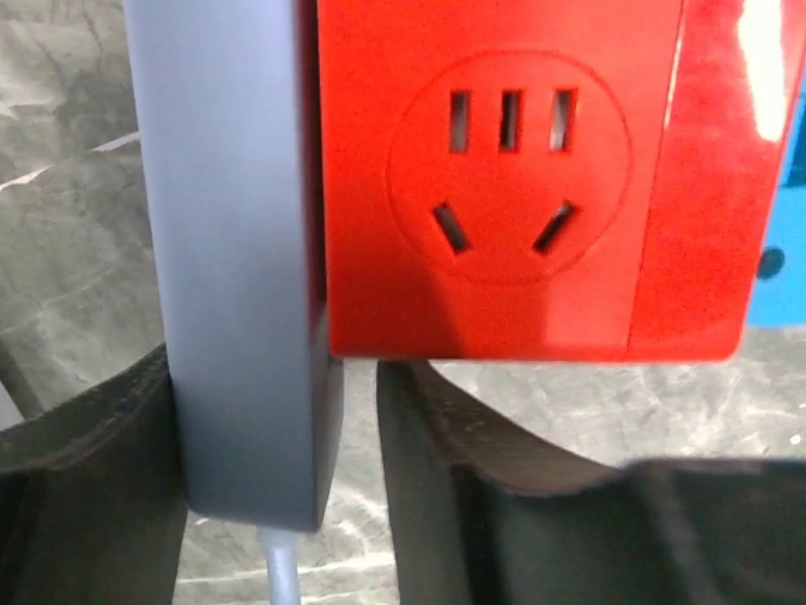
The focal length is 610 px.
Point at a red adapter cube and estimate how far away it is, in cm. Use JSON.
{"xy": [562, 65], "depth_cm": 7.4}
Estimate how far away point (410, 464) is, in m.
0.101
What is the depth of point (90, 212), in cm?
15.8
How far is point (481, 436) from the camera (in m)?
0.084
